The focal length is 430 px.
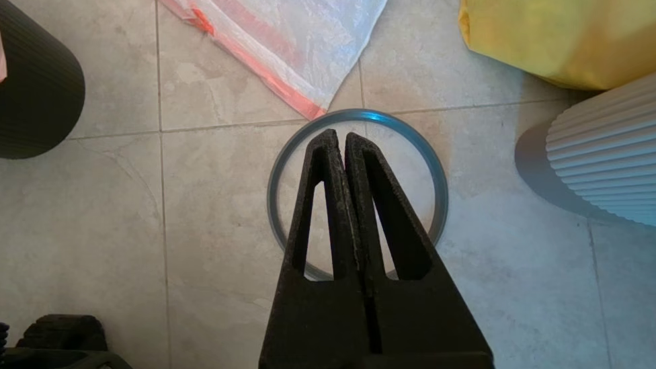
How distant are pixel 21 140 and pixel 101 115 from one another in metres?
0.114

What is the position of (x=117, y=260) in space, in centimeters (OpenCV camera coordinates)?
(-30.8, 11.1, 61.2)

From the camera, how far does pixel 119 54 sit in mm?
626

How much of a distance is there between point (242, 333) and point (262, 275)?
8.6cm

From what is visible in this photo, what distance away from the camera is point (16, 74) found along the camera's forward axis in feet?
1.525

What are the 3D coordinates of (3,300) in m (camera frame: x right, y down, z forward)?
(-0.477, 0.170, 0.604)

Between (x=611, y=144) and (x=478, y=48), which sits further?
(x=478, y=48)

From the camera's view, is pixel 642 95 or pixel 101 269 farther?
pixel 101 269

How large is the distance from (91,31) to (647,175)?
73.8 centimetres

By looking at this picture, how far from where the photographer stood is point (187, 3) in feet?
1.975

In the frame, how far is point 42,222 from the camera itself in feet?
2.005

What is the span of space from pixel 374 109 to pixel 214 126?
24.0cm

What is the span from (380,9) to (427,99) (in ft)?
0.479

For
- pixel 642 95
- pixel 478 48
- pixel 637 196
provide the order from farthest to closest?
pixel 478 48, pixel 637 196, pixel 642 95

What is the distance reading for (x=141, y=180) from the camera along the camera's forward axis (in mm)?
620

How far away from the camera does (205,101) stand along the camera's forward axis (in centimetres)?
62.7

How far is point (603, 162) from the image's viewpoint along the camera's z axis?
0.454 metres

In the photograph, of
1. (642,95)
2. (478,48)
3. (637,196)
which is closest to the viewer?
(642,95)

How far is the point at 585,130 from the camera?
18.21 inches

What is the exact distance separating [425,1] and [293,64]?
222mm

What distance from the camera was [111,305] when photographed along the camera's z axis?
1.996 ft

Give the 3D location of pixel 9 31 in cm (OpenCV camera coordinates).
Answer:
(-35.7, -17.2, 44.8)

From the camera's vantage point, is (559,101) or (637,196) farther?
(559,101)
